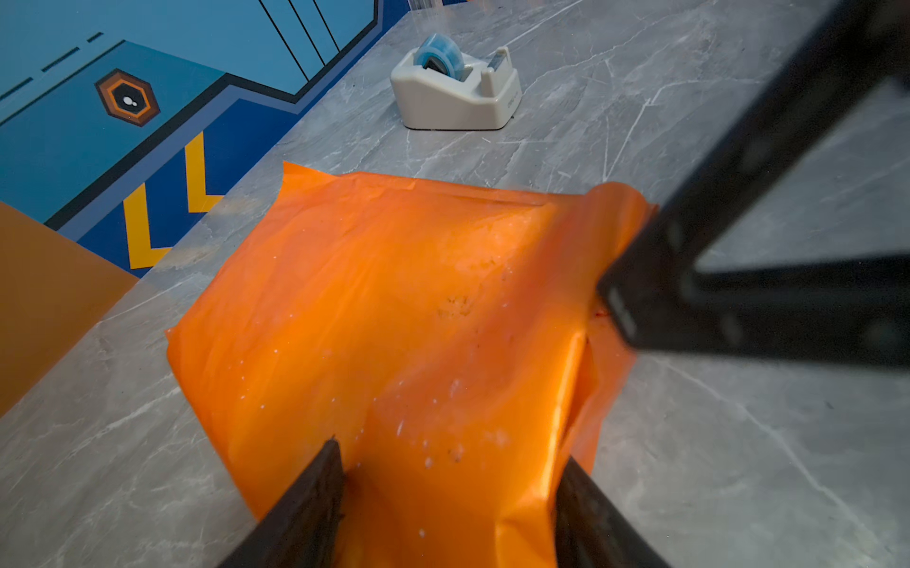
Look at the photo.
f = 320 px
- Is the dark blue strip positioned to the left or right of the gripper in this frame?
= left
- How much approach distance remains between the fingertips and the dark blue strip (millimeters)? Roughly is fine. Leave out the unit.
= 302
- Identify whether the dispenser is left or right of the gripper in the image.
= right
